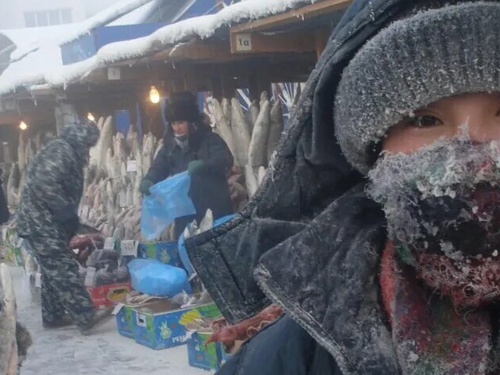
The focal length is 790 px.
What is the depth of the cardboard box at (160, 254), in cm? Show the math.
Edge pixels: (137, 253), (179, 255)
Actual span ≈ 37.8 cm
Apparent span = √((179 - 137)² + (255 - 253)²) = 42 px
Depth = focal length × actual span / apparent span = 790 × 37.8 / 42 = 711.0 cm
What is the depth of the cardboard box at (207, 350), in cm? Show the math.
Edge pixels: (205, 332), (205, 370)
Actual span ≈ 27.5 cm
Apparent span = 370 - 332 = 38 px
Depth = focal length × actual span / apparent span = 790 × 27.5 / 38 = 571.7 cm
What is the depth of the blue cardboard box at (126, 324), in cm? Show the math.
Edge pixels: (126, 304), (125, 337)
Actual span ≈ 29.0 cm
Apparent span = √((126 - 125)² + (337 - 304)²) = 33 px
Depth = focal length × actual span / apparent span = 790 × 29.0 / 33 = 694.2 cm
